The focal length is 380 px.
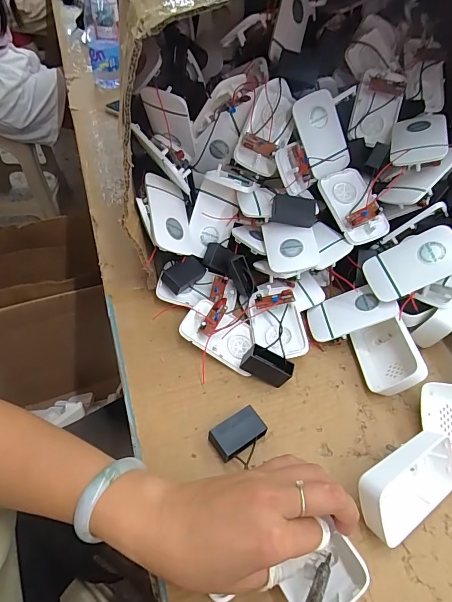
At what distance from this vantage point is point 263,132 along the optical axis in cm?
46.0

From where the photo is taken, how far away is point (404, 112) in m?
0.494

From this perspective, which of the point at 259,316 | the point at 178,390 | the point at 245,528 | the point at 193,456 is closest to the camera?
the point at 245,528

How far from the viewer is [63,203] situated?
5.731 ft

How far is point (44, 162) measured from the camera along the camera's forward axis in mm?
1819

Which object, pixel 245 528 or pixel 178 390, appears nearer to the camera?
pixel 245 528

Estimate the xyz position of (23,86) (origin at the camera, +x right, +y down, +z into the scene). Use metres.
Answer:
(-0.674, -0.716, 1.254)

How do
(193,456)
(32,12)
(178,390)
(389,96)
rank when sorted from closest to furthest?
(193,456) < (178,390) < (389,96) < (32,12)

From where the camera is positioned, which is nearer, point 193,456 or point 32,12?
point 193,456

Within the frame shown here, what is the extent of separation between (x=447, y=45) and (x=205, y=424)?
58.8 cm

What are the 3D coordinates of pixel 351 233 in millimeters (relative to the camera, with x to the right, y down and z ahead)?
(146, -79, 440)

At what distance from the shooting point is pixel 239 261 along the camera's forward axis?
433 mm

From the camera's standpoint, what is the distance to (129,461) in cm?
28.3

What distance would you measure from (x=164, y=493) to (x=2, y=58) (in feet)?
5.002

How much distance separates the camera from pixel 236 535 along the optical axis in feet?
0.732

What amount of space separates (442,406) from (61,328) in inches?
36.56

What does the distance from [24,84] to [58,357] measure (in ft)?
3.032

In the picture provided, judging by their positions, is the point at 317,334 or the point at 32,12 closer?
the point at 317,334

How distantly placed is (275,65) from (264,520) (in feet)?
1.633

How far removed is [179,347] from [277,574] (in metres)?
0.230

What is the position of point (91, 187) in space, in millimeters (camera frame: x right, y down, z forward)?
(-225, -190, 629)

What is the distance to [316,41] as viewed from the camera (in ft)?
1.712

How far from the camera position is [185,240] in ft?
1.416
